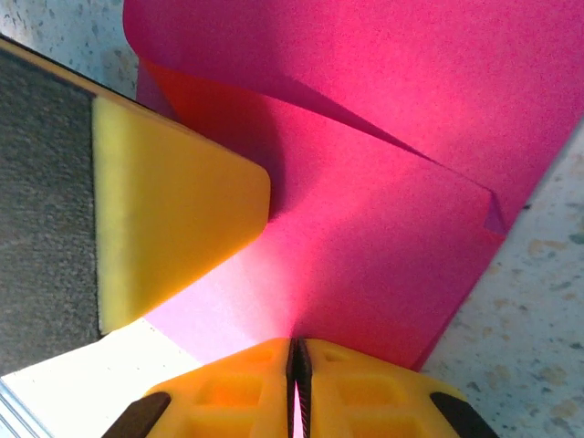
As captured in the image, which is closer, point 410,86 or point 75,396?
point 410,86

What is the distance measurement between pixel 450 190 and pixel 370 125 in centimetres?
1.9

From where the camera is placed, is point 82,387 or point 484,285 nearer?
point 484,285

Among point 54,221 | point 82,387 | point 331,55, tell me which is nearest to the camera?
point 54,221

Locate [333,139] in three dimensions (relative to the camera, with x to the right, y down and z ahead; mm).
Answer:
(8, -17, 72)

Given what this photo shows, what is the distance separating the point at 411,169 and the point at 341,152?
14mm

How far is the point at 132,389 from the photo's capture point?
14.9 centimetres

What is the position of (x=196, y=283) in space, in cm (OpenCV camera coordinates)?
(-2.9, 1.8, 10.7)

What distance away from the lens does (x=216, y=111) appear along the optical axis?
3.31 inches

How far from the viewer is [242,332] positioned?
0.339 ft

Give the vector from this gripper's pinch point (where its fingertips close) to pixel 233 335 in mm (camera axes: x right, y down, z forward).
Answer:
(-19, -1, 13)

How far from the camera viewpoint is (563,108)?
0.053 m

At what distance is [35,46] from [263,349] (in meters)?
0.120

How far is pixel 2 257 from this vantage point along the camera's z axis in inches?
1.81

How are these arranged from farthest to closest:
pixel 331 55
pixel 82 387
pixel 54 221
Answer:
1. pixel 82 387
2. pixel 331 55
3. pixel 54 221

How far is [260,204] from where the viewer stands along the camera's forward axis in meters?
0.077

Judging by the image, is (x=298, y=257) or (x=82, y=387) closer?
(x=298, y=257)

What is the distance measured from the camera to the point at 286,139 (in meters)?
0.077

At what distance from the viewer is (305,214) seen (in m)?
0.081

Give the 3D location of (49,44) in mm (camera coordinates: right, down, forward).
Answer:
(-76, -56, 111)

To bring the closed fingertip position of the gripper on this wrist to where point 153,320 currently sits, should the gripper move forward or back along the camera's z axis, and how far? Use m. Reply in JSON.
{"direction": "forward", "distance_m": 0.032}

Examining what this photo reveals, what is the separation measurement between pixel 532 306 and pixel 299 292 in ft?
0.158

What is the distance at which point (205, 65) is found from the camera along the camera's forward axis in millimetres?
83

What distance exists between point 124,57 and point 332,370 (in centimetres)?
9.5

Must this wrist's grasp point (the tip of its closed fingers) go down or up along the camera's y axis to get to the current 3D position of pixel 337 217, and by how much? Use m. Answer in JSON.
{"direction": "up", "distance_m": 0.036}

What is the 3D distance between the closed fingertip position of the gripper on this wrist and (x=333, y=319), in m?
0.016
